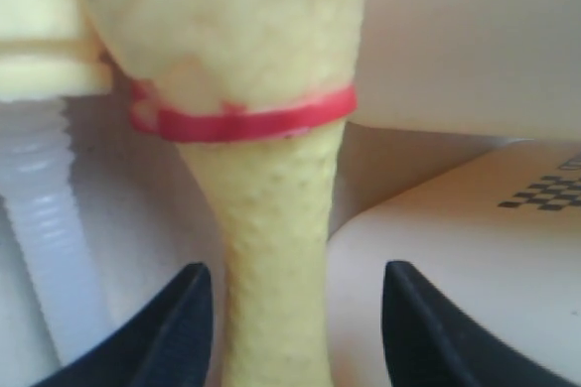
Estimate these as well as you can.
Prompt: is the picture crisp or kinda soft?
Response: it's kinda soft and blurry, with not much fine detail.

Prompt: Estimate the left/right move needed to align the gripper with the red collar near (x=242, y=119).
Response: left: 1.0 cm

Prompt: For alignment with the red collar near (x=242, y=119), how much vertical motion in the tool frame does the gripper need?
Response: up: 4.9 cm

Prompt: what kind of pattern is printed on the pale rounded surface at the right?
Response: it has a small dark checkered pattern.

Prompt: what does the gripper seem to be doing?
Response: it looks like it's lining up to grab the narrow part of a yellow, bumpy object between its two fingers.

